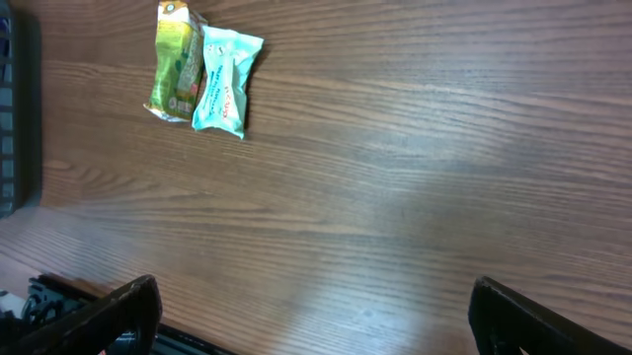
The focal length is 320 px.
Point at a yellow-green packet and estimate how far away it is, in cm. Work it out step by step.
Position in the image: (170, 105)
Opposite edges: (157, 58), (202, 64)
Span in the image = √((202 - 157)² + (64 - 58)²) = 45 px
Physical span ≈ 5.1 cm
Depth = focal length · physical span / span in the image = 320 · 5.1 / 45 = 36.3 cm
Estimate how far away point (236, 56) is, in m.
0.384
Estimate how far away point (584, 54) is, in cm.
28.7
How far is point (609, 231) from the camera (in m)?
0.286
